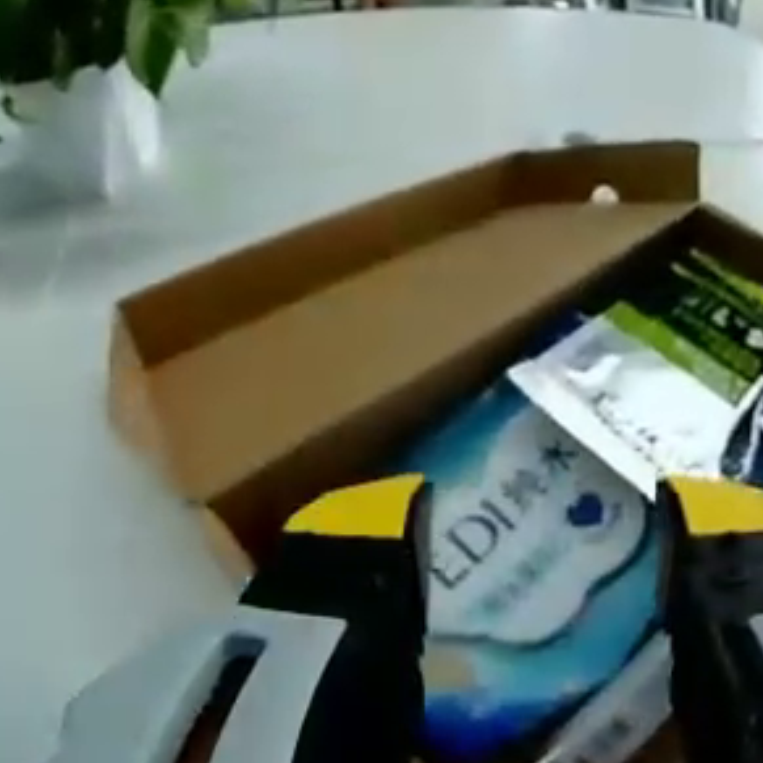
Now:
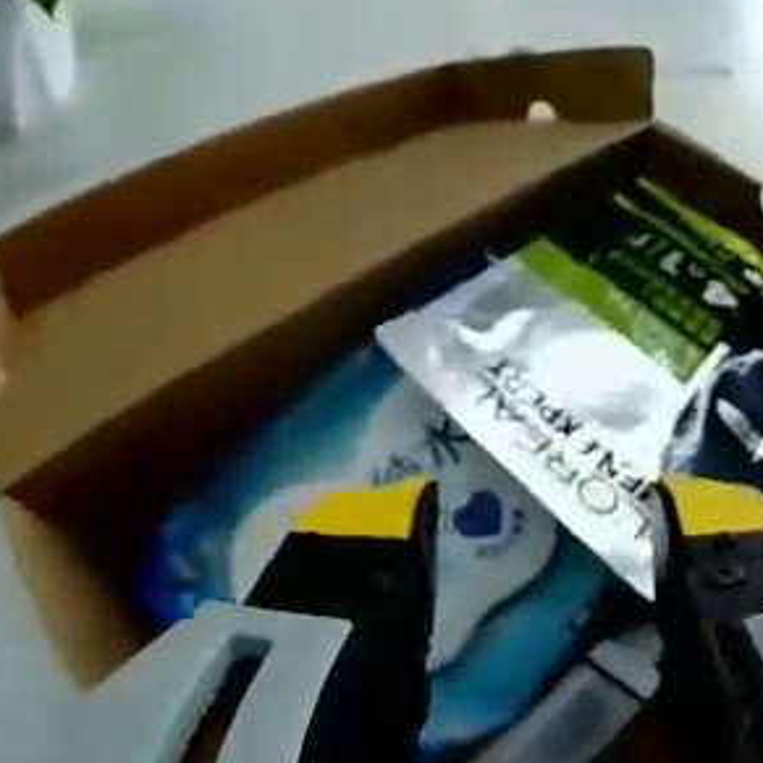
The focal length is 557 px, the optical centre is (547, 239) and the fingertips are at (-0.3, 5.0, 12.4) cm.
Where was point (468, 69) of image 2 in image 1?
[538, 158]
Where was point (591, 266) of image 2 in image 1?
[659, 320]
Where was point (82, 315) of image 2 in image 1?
[212, 369]
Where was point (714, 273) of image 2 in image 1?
[755, 323]
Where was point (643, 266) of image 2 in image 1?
[699, 319]
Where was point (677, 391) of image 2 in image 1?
[730, 413]
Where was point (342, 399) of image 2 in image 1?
[476, 427]
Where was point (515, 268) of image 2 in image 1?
[603, 324]
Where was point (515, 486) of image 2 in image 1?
[618, 484]
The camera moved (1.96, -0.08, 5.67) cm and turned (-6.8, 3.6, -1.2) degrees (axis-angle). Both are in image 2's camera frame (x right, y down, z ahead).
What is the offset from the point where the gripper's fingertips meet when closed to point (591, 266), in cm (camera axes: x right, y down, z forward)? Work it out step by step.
Match in image 1: (659, 320)
Lens distortion: too large to triangulate
Estimated depth ~ 19.9 cm
Right of the camera = (x - centre x) * depth / focal length = (591 - 547) * 19.9 / 557 = 1.6 cm
Down from the camera = (y - centre y) * depth / focal length = (266 - 239) * 19.9 / 557 = 1.0 cm
Offset = (right, down, depth) - fingertips = (1.6, 1.0, 19.9) - (-0.3, 5.0, 12.4) = (1.9, -4.0, 7.5) cm
Would closing now pinch that exact spot? no
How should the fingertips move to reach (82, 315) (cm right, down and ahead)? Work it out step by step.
Match in image 1: (212, 369)
Lens distortion: too large to triangulate
Estimated depth ~ 16.6 cm
Right of the camera ~ -19.0 cm
Down from the camera ~ 3.1 cm
Offset = (right, down, depth) - fingertips = (-19.0, 3.1, 16.6) - (-0.3, 5.0, 12.4) = (-18.7, -1.9, 4.2) cm
Would closing now pinch that exact spot? no
